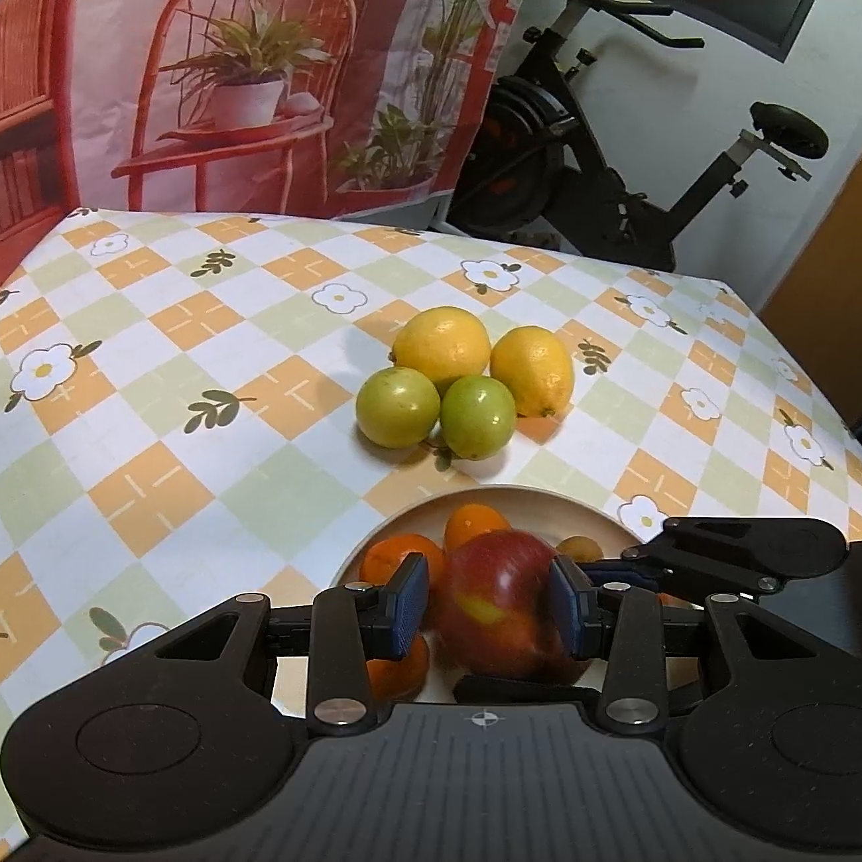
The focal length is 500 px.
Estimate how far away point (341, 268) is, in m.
0.39
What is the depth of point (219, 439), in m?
0.26
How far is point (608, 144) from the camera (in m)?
1.31
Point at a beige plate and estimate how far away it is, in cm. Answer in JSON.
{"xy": [549, 516], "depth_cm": 26.8}
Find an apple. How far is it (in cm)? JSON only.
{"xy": [494, 618], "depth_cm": 14.6}
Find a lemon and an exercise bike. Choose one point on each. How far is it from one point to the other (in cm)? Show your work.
Lemon: pixel (530, 360), depth ~ 30.7 cm
Exercise bike: pixel (516, 178), depth ~ 126.4 cm
Gap in the image plane ~ 71.7 cm
Depth gap = 126.4 - 30.7 = 95.7 cm
Distance = sqrt(gap in the image plane**2 + depth gap**2) = sqrt(71.7**2 + 95.7**2) = 119.6 cm
